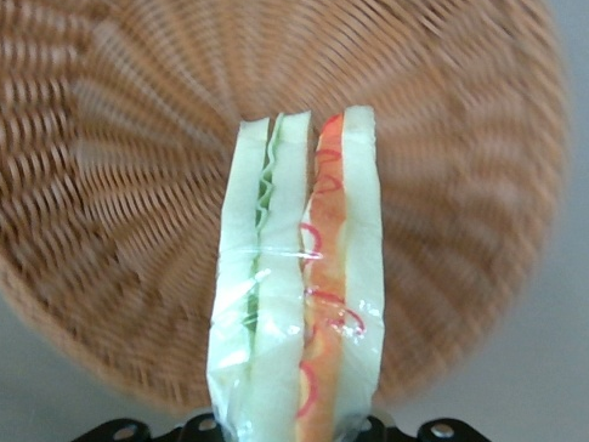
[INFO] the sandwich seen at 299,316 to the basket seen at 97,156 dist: 8 inches
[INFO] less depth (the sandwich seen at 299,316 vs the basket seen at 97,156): the sandwich
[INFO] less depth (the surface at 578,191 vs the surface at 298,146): the surface at 298,146
